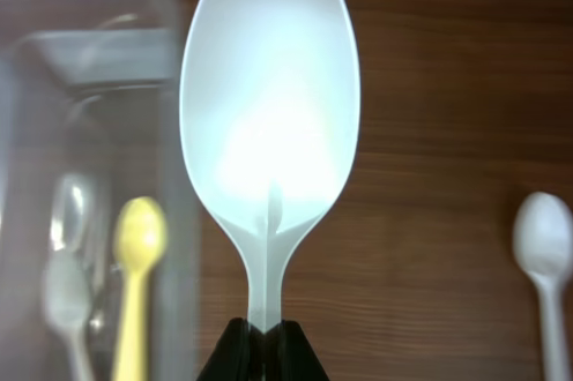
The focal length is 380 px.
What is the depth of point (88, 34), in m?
0.320
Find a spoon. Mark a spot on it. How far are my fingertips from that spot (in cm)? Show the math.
Where the fingertips would meet: at (262, 337), depth ≈ 9.5 cm
Spoon: at (545, 230), depth ≈ 25.6 cm
Forward = object depth - fingertip depth = 25.6 - 9.5 = 16.1 cm
Right of the fingertips ≈ 19.5 cm
Down from the fingertips ≈ -1.4 cm
Total distance = sqrt(forward^2 + right^2 + down^2) = sqrt(16.1^2 + 19.5^2 + (-1.4)^2) = 25.3 cm
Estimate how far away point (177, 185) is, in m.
0.290
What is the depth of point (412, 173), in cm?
28.5
